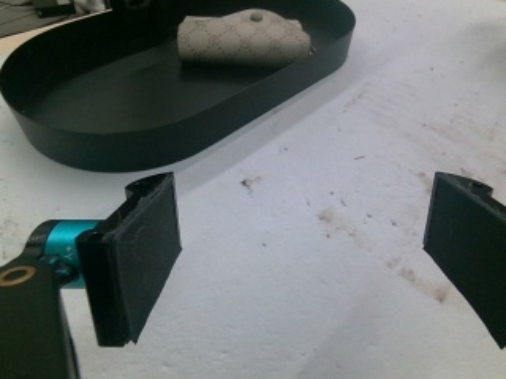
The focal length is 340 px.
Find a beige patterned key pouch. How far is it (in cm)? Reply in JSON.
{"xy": [252, 37], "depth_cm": 27.4}
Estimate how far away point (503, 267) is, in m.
0.076
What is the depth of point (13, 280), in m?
0.062
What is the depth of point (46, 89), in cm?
24.9
